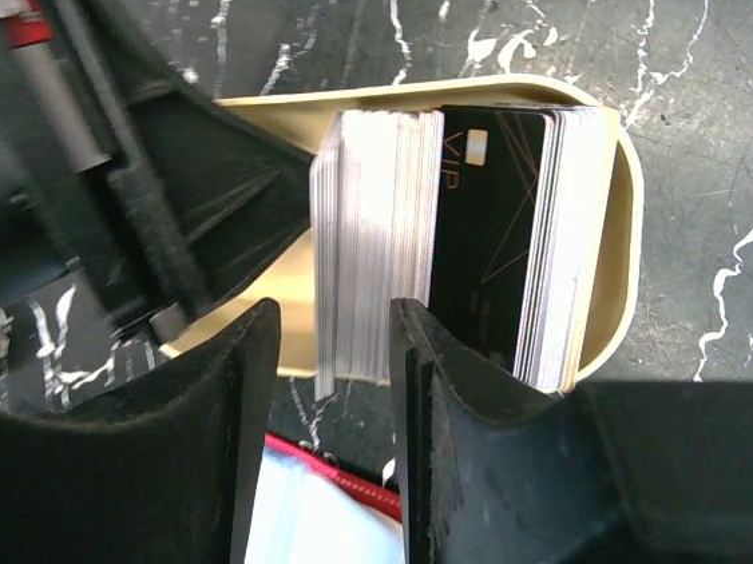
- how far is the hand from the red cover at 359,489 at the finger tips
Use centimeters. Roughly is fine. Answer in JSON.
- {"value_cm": 13}
